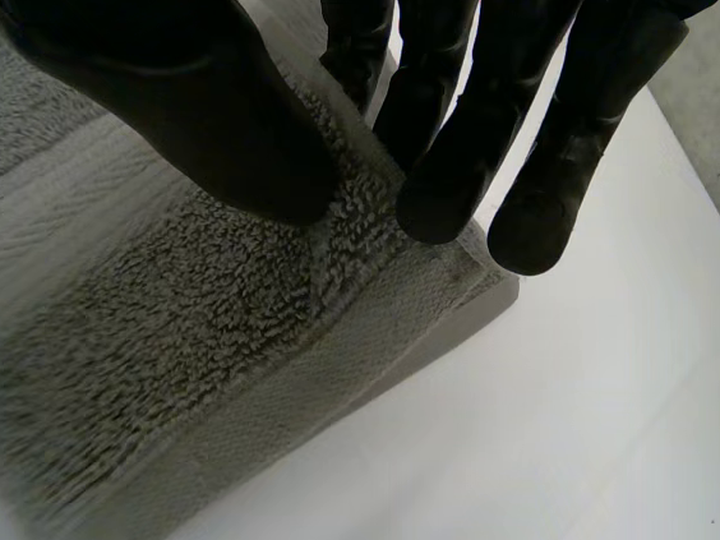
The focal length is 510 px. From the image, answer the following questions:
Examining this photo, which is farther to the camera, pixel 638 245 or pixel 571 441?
pixel 638 245

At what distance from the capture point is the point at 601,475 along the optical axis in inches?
11.62

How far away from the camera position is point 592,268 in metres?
0.37

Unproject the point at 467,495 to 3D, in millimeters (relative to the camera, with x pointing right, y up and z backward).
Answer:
(53, -110, -242)

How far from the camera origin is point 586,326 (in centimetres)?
33.7

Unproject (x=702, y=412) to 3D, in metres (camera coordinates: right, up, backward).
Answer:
(0.267, -0.111, -0.384)

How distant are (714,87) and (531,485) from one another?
0.50 m

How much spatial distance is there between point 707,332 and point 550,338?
0.748ft

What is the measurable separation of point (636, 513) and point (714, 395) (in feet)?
0.55

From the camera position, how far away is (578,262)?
1.184 feet

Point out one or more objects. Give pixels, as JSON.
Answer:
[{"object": "towel", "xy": [220, 331]}]

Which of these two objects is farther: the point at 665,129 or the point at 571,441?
the point at 665,129

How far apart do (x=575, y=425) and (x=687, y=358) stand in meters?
0.17

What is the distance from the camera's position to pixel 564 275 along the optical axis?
0.34 m

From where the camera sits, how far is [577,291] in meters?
0.35

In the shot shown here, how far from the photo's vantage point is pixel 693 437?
14.37 inches

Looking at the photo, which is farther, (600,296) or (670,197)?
(670,197)

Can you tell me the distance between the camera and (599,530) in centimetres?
28.0
